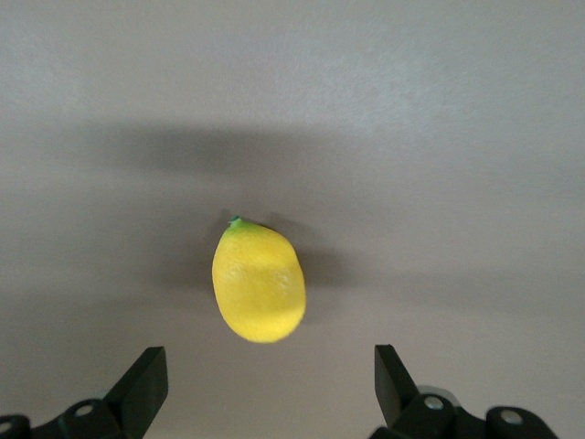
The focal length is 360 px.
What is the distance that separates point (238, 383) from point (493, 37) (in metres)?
0.32

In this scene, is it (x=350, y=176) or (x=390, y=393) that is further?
(x=350, y=176)

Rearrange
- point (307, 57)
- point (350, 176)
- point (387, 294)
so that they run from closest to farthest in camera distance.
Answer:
point (307, 57), point (350, 176), point (387, 294)

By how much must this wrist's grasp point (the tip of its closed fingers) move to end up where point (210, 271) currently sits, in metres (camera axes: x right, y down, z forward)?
(-0.054, -0.021, 0.108)

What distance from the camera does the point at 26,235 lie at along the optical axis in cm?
26.7

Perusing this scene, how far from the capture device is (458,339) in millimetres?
284

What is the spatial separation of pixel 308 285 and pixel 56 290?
20.2cm

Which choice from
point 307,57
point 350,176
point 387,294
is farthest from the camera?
point 387,294

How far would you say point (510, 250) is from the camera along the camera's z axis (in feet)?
0.86

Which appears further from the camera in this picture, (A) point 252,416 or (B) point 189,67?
(A) point 252,416

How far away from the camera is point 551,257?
26.2 centimetres

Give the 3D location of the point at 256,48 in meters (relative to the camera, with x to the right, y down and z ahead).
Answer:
(-0.025, -0.110, 0.226)

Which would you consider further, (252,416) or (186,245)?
(252,416)

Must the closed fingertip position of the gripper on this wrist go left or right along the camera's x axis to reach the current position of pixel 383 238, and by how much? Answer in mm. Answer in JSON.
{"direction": "right", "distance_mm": 76}

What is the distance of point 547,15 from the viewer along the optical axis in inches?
8.50

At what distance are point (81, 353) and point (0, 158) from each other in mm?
167

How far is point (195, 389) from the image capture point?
12.01 inches

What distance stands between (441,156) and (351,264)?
0.327 ft

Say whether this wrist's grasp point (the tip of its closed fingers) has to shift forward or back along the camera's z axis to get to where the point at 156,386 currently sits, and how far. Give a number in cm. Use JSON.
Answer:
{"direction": "back", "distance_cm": 2.7}

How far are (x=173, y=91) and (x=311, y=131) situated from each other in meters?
0.10

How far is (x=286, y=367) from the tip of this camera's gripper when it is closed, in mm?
147

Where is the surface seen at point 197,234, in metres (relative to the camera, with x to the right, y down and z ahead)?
(-0.072, 0.010, 0.264)

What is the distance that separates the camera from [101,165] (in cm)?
25.0

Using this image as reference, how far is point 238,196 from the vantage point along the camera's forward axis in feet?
0.83

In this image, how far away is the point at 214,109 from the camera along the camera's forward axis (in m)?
0.24

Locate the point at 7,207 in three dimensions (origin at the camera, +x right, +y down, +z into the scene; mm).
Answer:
(-214, -10, 261)

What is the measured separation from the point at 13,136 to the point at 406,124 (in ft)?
0.89
